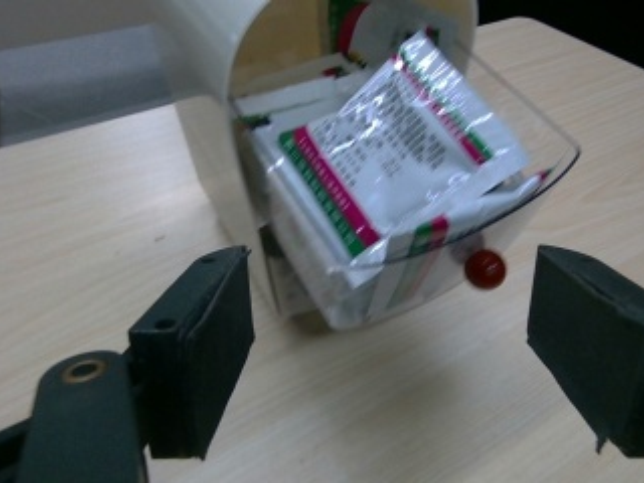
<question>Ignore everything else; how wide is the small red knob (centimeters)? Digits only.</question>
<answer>1.6</answer>
